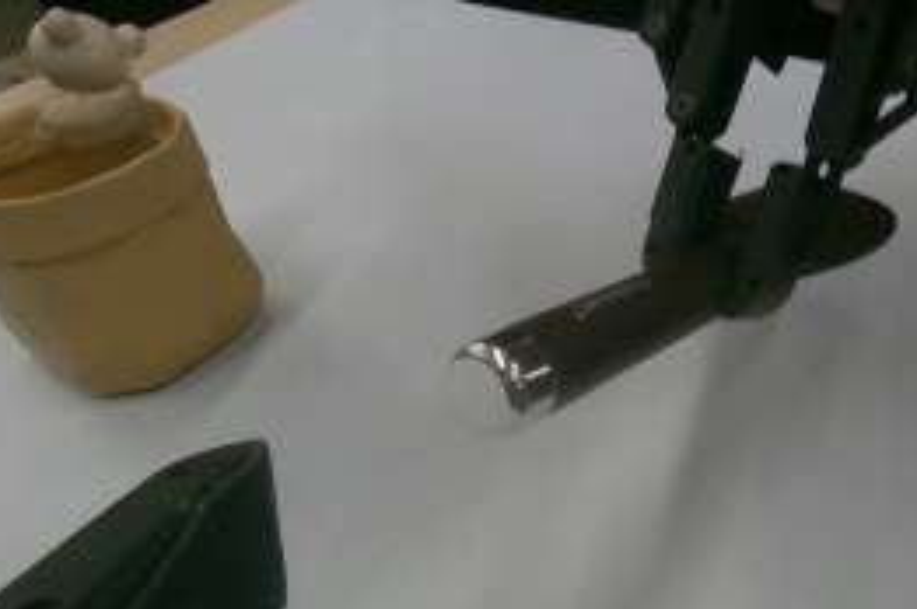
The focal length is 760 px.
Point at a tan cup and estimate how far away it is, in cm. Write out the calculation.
Pixel: (117, 271)
Endpoints: (23, 109), (188, 365)
Size in the image = √((188 − 23)² + (365 − 109)²) = 305 px
Real size ≈ 9.7 cm
Depth = focal length × real size / size in the image = 760 × 9.7 / 305 = 24.2 cm
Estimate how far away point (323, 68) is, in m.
0.458
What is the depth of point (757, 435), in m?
0.264
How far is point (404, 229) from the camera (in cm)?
34.3
